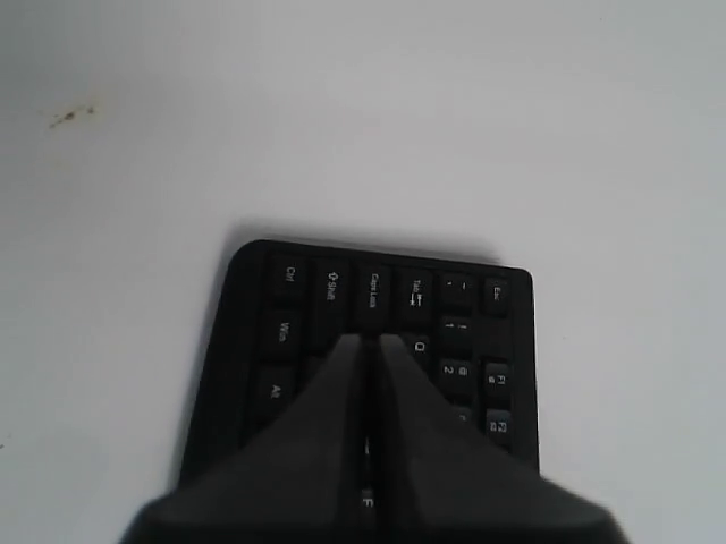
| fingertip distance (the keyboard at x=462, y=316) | 0.14 meters |
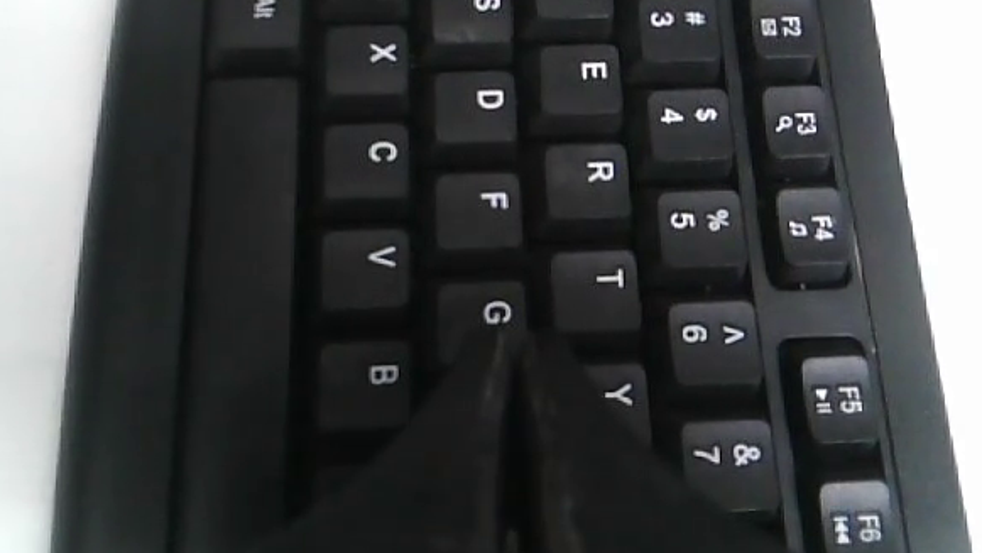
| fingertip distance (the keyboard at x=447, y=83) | 0.06 meters |
